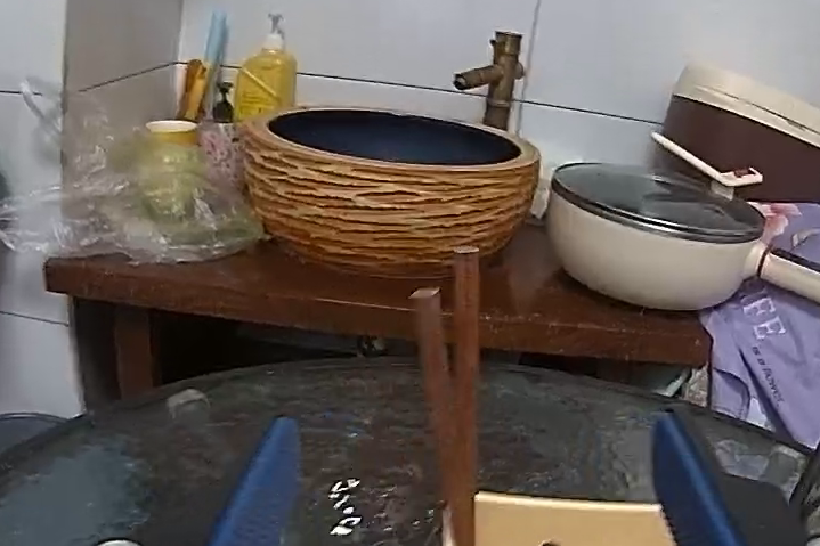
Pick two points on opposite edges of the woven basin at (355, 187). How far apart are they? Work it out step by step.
Physical size ~ 34.5 cm
Edge pixels: (246, 177), (527, 210)
Size in the image = sqrt((527 - 246)**2 + (210 - 177)**2) = 283 px
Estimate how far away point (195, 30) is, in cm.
108.1
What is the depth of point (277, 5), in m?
1.084
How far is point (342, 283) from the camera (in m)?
0.794
